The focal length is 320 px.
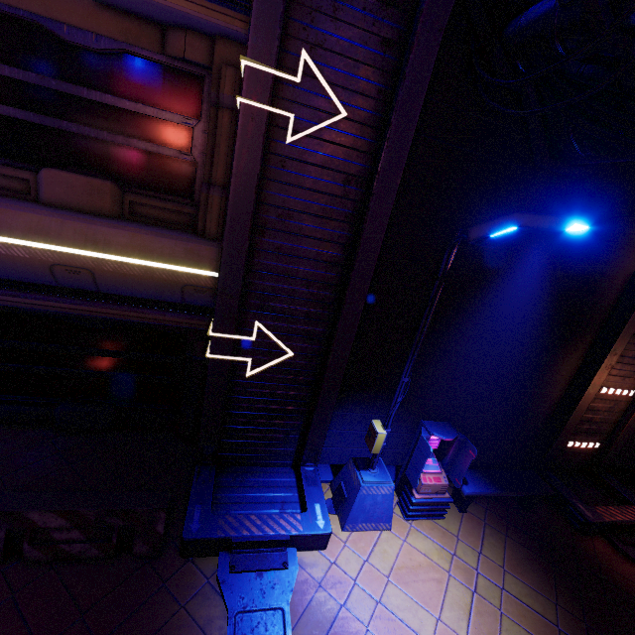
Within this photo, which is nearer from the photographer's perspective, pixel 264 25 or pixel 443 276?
pixel 264 25

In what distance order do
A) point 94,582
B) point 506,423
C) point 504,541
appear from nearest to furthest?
point 94,582 → point 504,541 → point 506,423

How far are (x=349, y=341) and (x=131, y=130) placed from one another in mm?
5248

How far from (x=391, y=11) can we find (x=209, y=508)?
8109 millimetres

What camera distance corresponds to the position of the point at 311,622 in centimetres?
471

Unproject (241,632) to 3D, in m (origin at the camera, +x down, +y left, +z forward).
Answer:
(4.34, 1.04, 4.37)

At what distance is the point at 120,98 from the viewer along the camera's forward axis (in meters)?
5.15

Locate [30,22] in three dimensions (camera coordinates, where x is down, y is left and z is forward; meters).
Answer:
(-4.32, 4.21, 4.65)

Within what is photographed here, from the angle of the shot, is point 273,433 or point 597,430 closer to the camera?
point 273,433

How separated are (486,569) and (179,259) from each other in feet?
26.3

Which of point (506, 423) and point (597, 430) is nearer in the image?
point (506, 423)

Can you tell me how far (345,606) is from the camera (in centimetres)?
500

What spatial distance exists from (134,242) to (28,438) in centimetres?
496

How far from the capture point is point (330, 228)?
17.3 feet

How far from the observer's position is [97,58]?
196 inches

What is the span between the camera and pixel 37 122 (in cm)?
507

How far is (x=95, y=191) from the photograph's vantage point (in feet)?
17.4

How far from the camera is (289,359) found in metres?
6.03

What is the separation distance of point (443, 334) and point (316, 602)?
521 centimetres

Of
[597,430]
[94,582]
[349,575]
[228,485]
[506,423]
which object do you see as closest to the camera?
[94,582]

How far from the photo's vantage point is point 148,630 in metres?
4.23

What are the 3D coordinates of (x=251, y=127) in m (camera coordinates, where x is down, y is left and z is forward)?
(-2.58, 0.90, 4.31)

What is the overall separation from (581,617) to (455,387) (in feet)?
14.3
